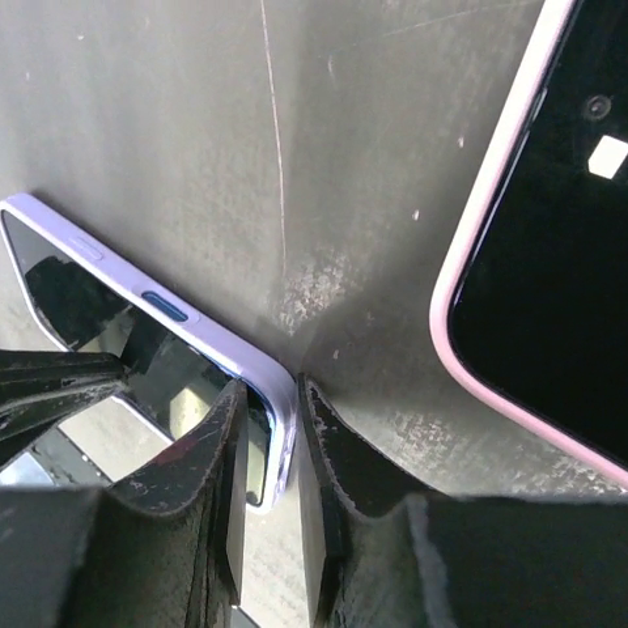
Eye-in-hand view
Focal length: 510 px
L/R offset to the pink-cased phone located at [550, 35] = Right 33 millimetres
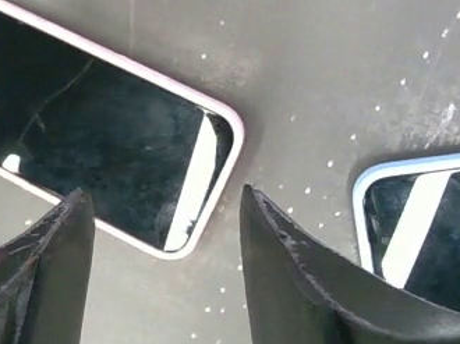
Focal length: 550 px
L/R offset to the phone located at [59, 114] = Left 52 millimetres
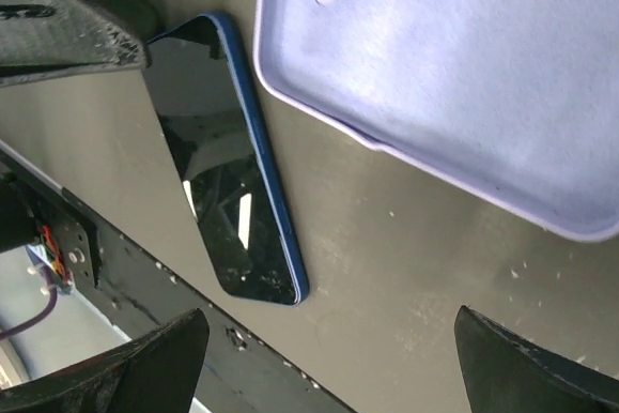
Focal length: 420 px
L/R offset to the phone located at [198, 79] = Left 65 millimetres
